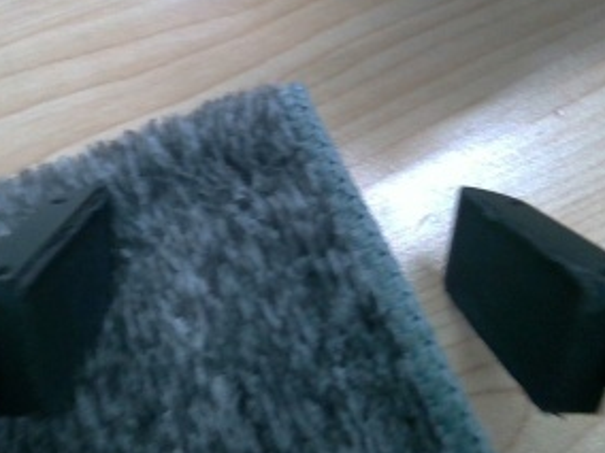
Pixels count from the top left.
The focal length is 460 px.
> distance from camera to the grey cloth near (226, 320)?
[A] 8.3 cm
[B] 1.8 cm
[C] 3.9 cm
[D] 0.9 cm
[A]
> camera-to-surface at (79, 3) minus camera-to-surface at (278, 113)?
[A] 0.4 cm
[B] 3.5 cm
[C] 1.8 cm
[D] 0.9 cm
[B]
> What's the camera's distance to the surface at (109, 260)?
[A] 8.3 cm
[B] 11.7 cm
[A]
